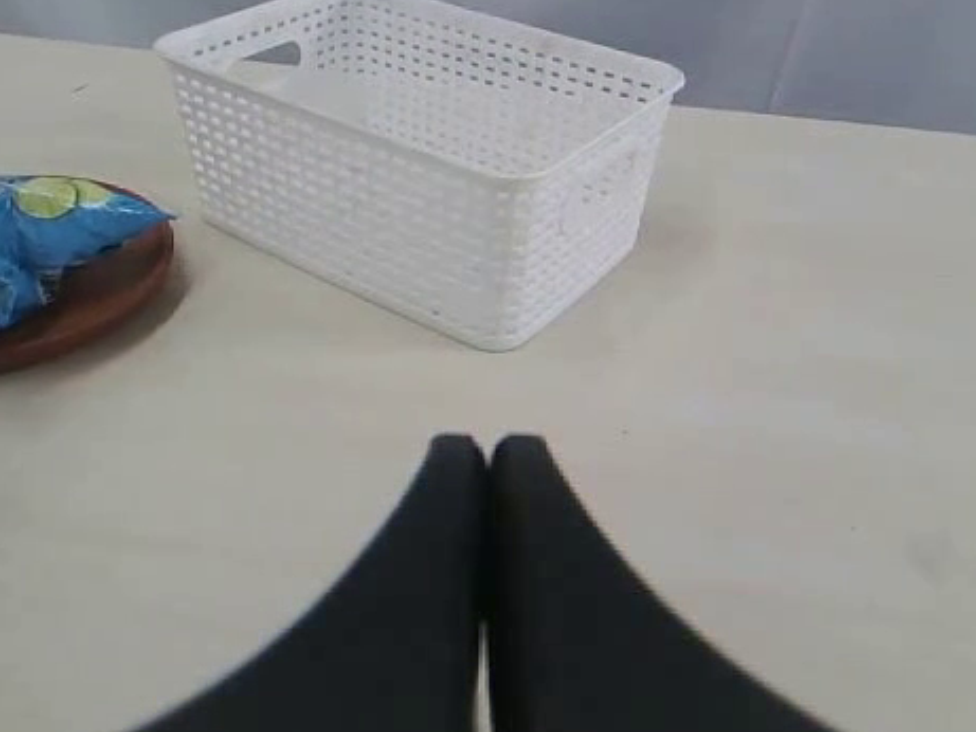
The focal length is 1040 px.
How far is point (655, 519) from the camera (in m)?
0.37
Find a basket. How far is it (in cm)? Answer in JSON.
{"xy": [449, 161], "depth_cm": 40.0}
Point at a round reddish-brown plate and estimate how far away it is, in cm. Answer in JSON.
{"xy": [111, 288], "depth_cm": 44.9}
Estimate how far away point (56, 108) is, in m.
0.66
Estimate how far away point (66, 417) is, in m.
0.40
